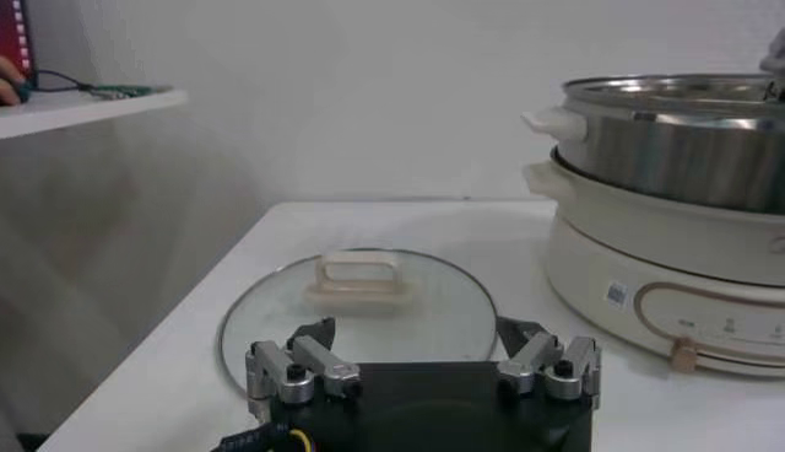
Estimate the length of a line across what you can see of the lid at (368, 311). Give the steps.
Physical size ≈ 28.7 cm
Edges: (218, 332), (488, 295)
Apparent size = √((488 − 218)² + (332 − 295)²) = 273 px
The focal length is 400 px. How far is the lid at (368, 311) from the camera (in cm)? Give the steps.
Depth = focal length × physical size ÷ apparent size = 400 × 28.7 ÷ 273 = 42.1 cm
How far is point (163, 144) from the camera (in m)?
0.737
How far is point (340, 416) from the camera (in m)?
0.149
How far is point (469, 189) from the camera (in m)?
0.731
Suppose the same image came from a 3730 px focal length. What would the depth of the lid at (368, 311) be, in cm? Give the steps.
Depth = focal length × physical size ÷ apparent size = 3730 × 28.7 ÷ 273 = 392.1 cm
